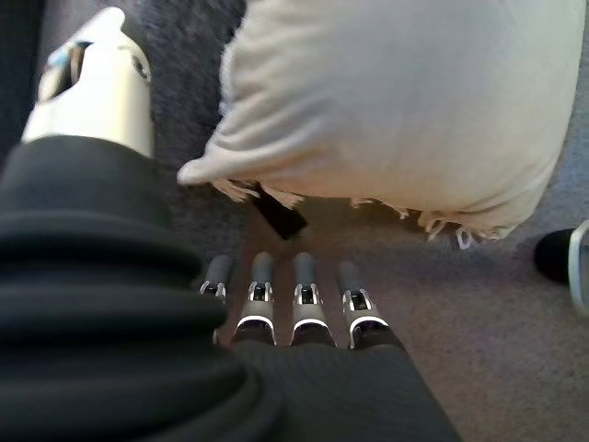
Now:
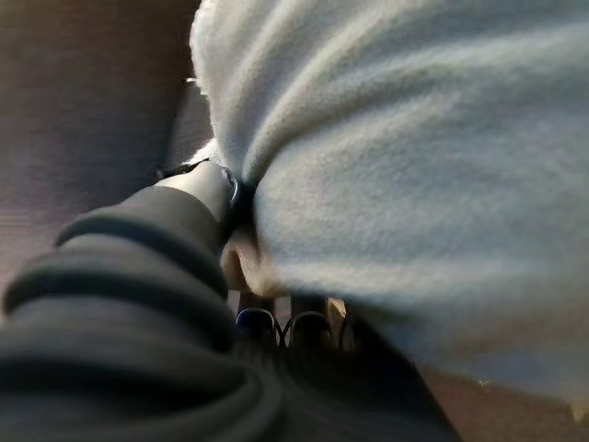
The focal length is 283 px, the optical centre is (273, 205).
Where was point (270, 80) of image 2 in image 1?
out of view
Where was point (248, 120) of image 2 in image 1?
out of view
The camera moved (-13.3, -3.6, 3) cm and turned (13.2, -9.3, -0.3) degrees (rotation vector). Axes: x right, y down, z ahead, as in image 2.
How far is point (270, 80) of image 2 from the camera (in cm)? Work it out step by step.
Match in image 1: out of view, so can't triangulate
Depth ~ 8.6 cm
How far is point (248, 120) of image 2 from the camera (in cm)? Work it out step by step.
Match in image 1: out of view, so can't triangulate
Depth ~ 9.7 cm
